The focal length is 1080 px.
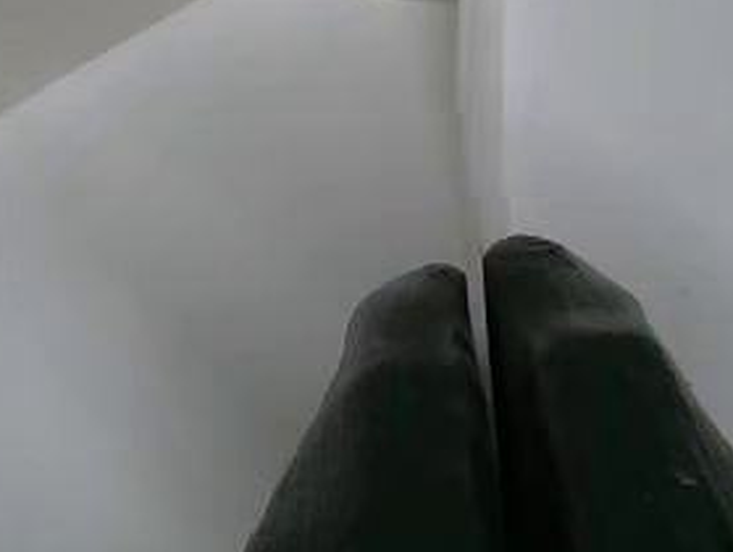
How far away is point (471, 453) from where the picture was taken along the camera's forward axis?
6.6cm

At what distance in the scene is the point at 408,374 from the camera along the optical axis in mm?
68

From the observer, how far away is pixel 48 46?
0.493 ft

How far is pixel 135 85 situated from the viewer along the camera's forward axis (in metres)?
0.152

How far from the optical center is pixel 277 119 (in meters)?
0.145

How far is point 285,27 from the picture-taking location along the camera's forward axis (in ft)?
0.488
